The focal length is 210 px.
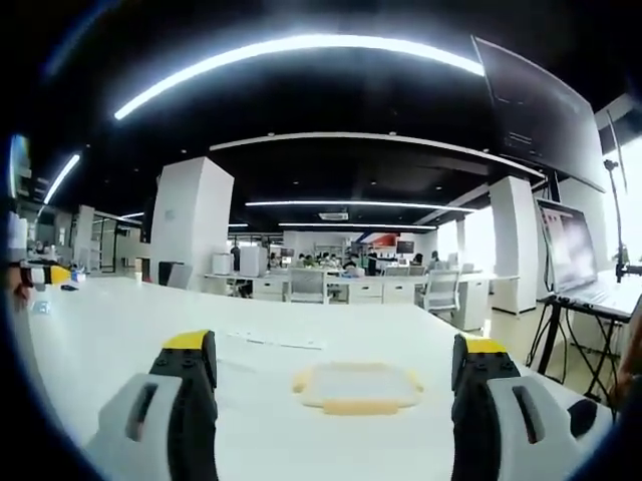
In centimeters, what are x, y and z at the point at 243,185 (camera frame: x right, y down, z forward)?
(-207.0, -135.1, 444.5)

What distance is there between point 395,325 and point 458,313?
2.441 metres

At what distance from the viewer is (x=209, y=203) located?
3.049 m

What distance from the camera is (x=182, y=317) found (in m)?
0.625

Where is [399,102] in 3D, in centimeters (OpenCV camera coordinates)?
(81.6, -173.4, 207.1)

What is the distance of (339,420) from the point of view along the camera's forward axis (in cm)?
23.3

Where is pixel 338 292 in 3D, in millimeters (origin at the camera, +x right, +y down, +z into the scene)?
(79, 678, 2947)

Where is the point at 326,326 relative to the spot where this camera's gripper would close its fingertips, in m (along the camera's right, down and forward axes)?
(-0.035, 0.243, 0.603)

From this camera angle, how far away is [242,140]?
2766 mm

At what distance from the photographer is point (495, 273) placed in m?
3.600

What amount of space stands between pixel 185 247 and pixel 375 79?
3.367 metres

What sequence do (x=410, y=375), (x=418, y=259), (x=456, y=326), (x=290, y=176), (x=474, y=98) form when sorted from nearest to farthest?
1. (x=410, y=375)
2. (x=474, y=98)
3. (x=456, y=326)
4. (x=290, y=176)
5. (x=418, y=259)

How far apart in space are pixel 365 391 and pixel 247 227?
564.9 centimetres

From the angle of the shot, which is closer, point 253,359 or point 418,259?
point 253,359

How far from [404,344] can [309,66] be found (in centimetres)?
240.4

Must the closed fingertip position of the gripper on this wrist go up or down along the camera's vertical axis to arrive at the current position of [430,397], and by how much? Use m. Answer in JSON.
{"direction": "down", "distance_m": 0.212}

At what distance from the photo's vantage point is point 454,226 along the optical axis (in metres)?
5.337

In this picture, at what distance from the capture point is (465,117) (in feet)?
6.760

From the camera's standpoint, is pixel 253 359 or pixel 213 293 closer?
pixel 253 359

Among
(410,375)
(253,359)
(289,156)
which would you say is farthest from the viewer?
(289,156)

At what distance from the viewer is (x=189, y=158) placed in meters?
2.828

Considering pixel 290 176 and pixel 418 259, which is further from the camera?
pixel 418 259

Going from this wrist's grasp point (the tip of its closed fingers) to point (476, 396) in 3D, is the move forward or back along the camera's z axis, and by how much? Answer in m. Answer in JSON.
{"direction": "back", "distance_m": 0.079}

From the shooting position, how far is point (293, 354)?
0.475 m

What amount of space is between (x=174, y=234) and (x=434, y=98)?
4142mm

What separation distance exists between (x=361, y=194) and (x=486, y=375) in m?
5.101

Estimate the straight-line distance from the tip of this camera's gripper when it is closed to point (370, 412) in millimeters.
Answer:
240
